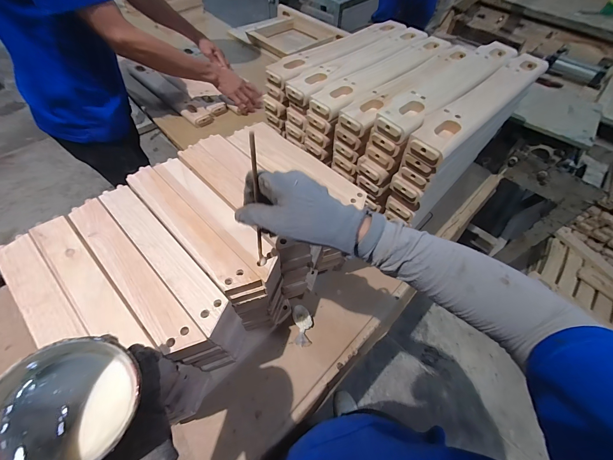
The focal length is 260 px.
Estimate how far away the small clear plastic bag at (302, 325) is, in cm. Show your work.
Edges: (301, 305), (305, 346)
Actual size ≈ 8.4 cm
Apparent size = sqrt((305 - 301)^2 + (346 - 305)^2) = 41 px
Depth = focal length * actual size / apparent size = 260 * 8.4 / 41 = 53.3 cm
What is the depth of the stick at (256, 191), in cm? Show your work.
Edges: (253, 131), (262, 265)
Actual size ≈ 14.9 cm
Apparent size = sqrt((262 - 253)^2 + (265 - 131)^2) = 134 px
Depth = focal length * actual size / apparent size = 260 * 14.9 / 134 = 28.9 cm
